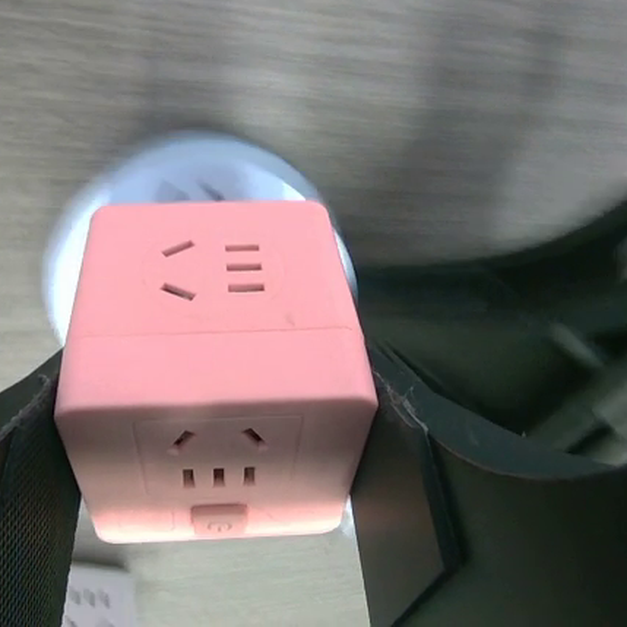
How wide is the plug at (217, 404) from the gripper's point of view? Reply in plain English. -> The real-world width of the plug at (217, 404) is close to 5.5 centimeters.
Tell me how far into the scene the plug at (217, 404) sits, measured from the camera. Reply in plain English. -> The camera is separated from the plug at (217, 404) by 9.8 centimeters.
